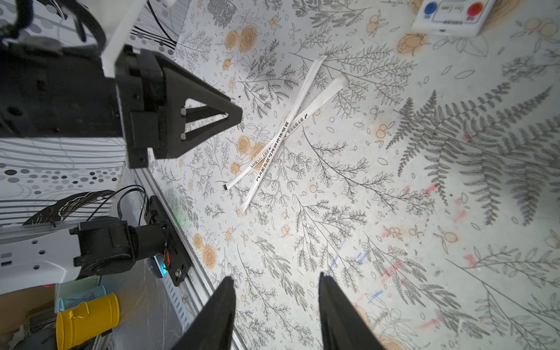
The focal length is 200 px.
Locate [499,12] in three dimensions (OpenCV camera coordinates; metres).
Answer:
(0.178, -0.121, 0.157)

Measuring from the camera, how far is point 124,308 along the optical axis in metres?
0.568

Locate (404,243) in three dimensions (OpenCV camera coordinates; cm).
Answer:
(12.3, 6.2, 19.0)

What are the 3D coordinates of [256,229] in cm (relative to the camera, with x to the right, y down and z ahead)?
(-3.1, 7.6, 29.5)

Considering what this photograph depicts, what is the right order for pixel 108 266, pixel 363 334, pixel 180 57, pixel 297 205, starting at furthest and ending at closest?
pixel 180 57 > pixel 108 266 > pixel 297 205 > pixel 363 334

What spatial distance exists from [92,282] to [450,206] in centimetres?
97.4

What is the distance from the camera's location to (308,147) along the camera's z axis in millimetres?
249

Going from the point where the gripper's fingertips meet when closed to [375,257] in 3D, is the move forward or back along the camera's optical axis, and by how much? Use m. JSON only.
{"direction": "forward", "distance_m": 0.109}

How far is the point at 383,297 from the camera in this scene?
0.199 m

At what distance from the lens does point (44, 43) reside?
0.124 meters

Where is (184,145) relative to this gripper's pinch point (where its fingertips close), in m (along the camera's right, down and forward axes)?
(-0.084, -0.076, 0.082)

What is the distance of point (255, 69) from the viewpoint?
11.97 inches

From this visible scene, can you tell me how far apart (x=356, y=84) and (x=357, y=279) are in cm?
20.0

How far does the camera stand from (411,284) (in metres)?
0.186

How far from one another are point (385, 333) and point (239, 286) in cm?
20.6

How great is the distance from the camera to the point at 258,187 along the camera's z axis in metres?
0.295

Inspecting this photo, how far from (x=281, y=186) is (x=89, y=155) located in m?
0.583

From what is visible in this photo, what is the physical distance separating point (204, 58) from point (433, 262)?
45.1cm

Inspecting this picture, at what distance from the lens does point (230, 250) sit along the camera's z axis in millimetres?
326

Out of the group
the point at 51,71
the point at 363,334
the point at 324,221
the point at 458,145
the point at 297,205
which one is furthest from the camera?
the point at 297,205

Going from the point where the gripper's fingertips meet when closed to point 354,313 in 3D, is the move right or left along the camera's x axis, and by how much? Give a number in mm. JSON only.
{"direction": "right", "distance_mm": 27}

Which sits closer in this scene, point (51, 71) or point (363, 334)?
point (363, 334)

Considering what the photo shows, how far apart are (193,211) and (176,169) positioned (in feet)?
0.341

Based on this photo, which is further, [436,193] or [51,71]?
[436,193]

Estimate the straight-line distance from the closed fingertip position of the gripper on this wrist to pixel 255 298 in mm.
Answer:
236

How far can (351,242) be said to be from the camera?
218 millimetres

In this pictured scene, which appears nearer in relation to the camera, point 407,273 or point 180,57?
point 407,273
